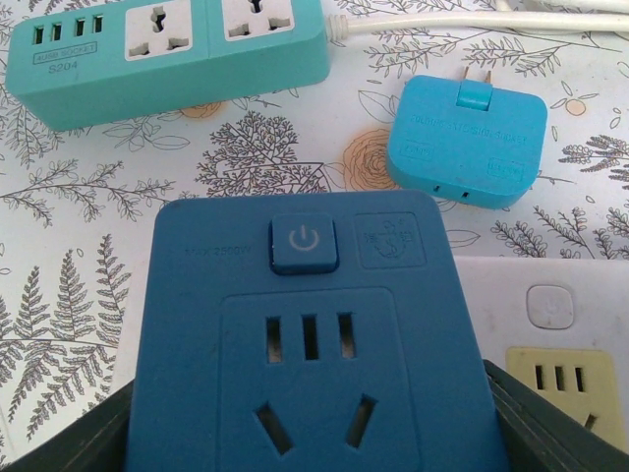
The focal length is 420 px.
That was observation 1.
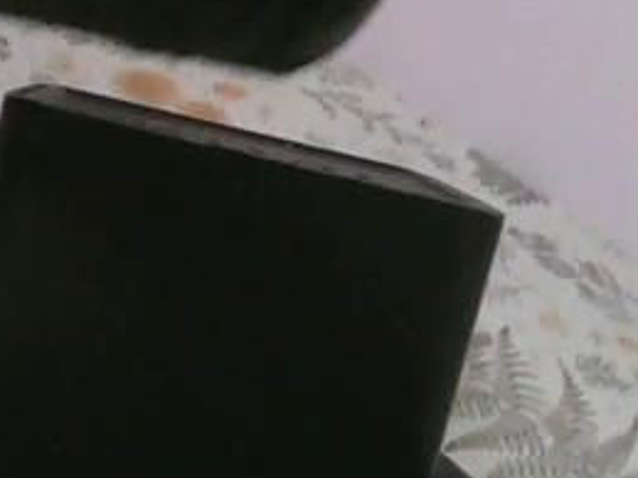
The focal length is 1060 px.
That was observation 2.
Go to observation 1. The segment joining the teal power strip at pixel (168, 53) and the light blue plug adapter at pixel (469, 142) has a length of 6in.
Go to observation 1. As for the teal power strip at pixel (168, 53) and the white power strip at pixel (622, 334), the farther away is the teal power strip.
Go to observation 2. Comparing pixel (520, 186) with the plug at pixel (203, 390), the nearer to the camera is the plug at pixel (203, 390).
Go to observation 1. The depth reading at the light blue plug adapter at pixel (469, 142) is 7in.
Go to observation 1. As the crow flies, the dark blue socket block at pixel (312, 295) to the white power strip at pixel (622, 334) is 5in.
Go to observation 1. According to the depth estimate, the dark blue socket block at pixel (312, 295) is 3in from the camera.
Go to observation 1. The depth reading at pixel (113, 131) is 9in.
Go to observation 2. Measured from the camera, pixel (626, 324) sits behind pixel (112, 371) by 21in.
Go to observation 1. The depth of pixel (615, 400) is 5in.
